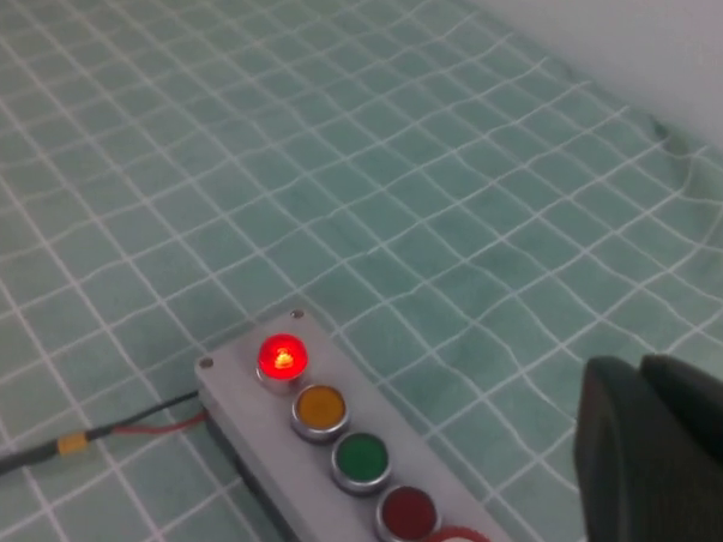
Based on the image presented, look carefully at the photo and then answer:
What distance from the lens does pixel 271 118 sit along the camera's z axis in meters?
0.63

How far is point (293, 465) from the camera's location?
34.5cm

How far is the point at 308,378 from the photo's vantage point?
372 millimetres

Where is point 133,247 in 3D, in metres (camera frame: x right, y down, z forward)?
(-0.163, -0.017, 0.518)

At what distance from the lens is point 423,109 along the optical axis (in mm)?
651

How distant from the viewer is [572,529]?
393 mm

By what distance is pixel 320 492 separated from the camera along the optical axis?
0.34m

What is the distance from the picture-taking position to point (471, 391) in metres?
0.45

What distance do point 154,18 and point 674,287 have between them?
21.58 inches

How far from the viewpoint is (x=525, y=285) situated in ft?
1.70

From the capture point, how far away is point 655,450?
0.234ft

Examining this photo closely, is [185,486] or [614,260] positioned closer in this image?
[185,486]

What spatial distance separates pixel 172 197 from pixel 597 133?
36.7 centimetres

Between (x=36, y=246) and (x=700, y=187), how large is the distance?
51.4cm

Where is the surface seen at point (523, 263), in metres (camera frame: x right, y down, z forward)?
(0.119, -0.006, 0.532)

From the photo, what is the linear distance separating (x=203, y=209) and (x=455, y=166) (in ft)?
0.68

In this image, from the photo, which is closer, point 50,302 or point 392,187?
point 50,302

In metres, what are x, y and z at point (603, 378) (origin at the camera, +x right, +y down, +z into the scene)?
(0.034, 0.015, 0.102)

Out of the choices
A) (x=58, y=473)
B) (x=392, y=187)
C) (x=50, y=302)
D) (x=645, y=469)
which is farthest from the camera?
(x=392, y=187)

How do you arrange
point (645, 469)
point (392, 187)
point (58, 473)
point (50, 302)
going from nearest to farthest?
point (645, 469) → point (58, 473) → point (50, 302) → point (392, 187)

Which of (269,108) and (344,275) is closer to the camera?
(344,275)

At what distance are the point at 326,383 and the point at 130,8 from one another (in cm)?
53.7

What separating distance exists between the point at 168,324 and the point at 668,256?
14.41 inches
